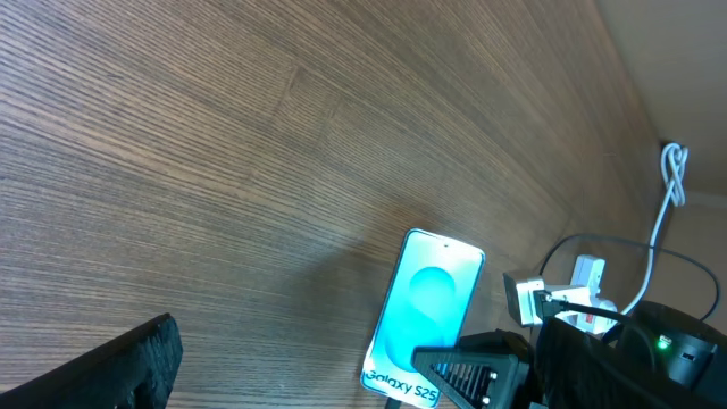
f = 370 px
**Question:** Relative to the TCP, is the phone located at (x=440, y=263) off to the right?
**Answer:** Yes

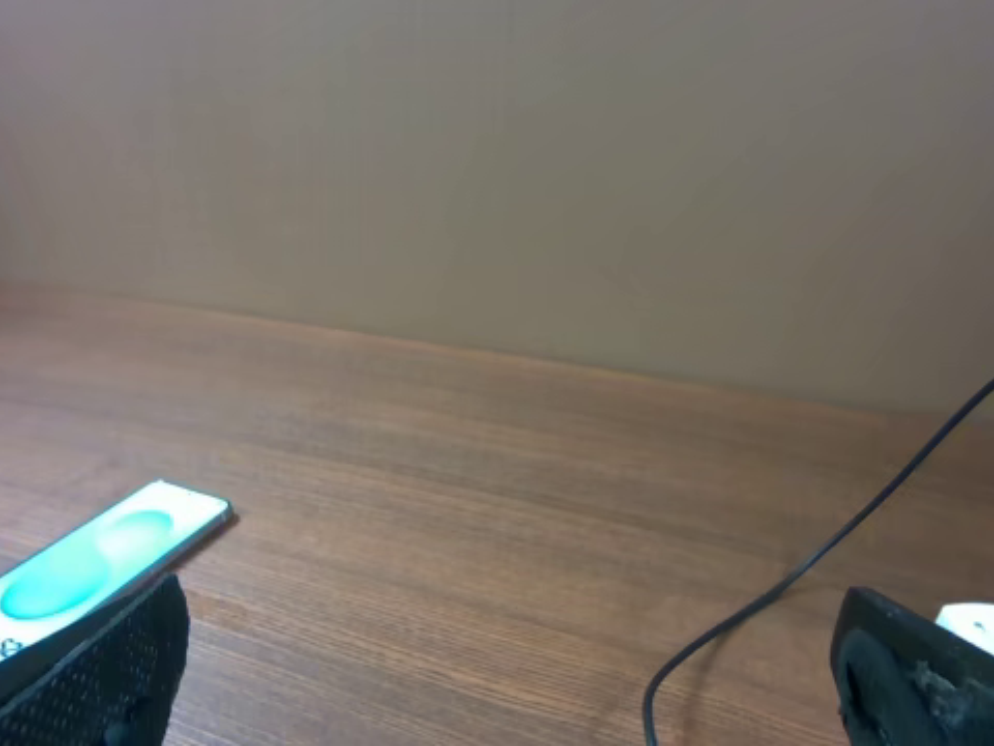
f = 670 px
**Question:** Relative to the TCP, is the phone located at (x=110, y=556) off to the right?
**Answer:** No

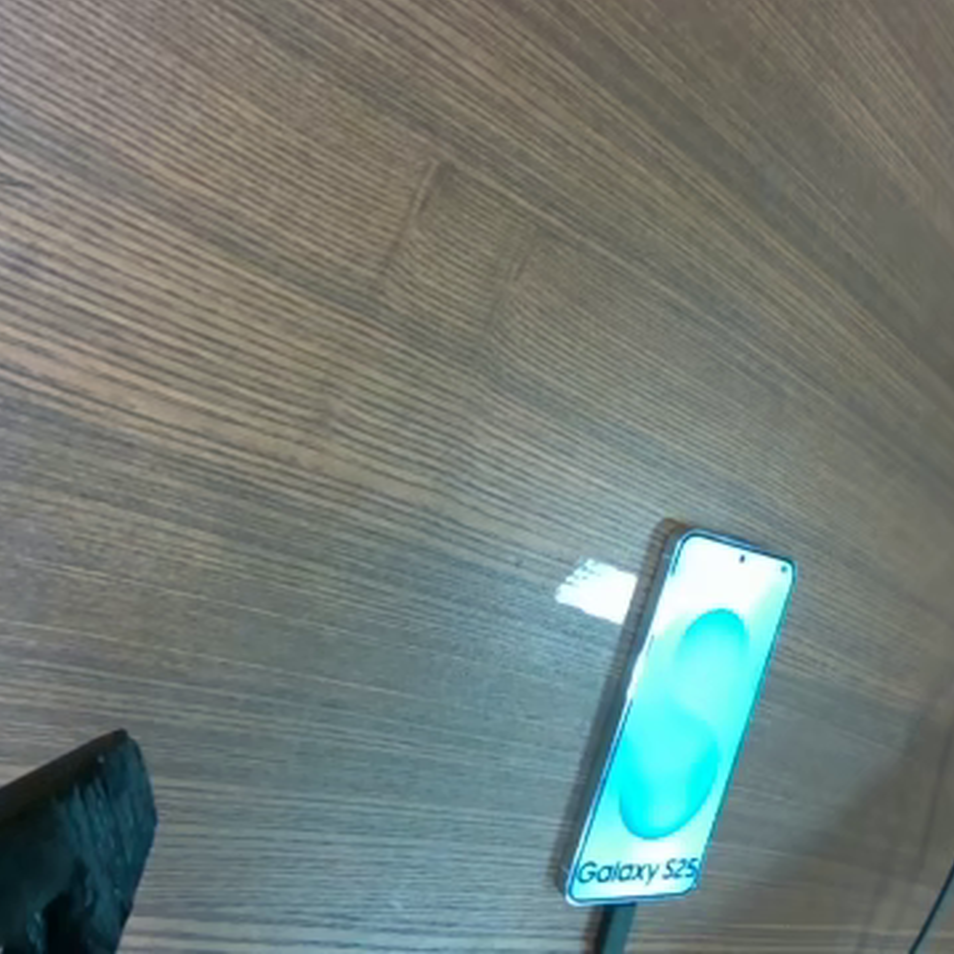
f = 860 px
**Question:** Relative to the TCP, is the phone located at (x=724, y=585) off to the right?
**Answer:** Yes

